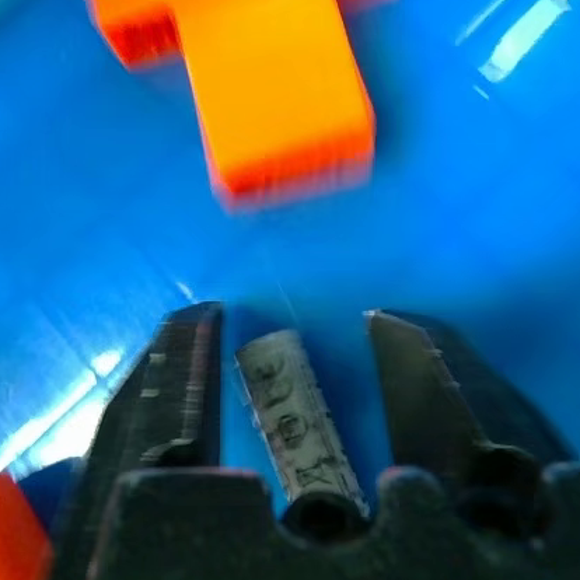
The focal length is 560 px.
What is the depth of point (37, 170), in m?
0.128
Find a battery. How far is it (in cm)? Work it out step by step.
Location: (292, 416)
Edge pixels: (268, 445), (331, 419)
Span in pixels = sqrt((331 - 268)**2 + (445 - 419)**2) = 68 px
True span ~ 1.4 cm
Depth = focal length * true span / span in pixels = 560 * 1.4 / 68 = 11.5 cm
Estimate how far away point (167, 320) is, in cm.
10.0
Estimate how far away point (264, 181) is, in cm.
10.8
